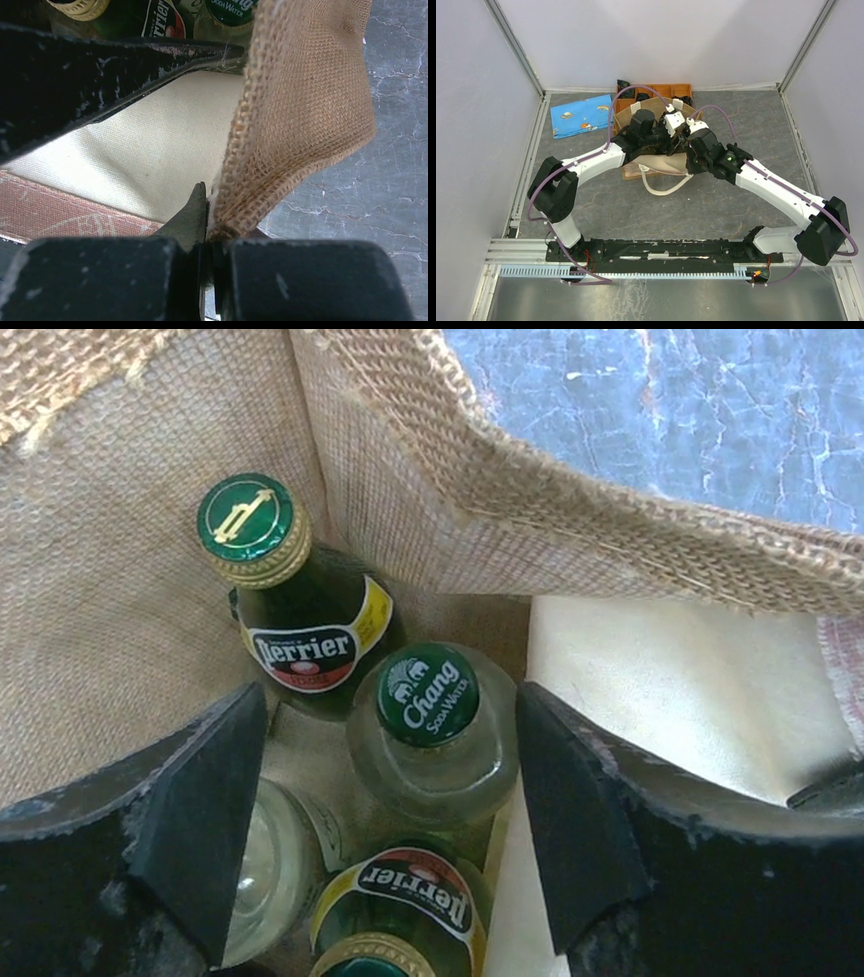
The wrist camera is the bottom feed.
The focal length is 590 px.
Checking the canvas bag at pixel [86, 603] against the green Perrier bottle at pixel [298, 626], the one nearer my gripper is the green Perrier bottle.
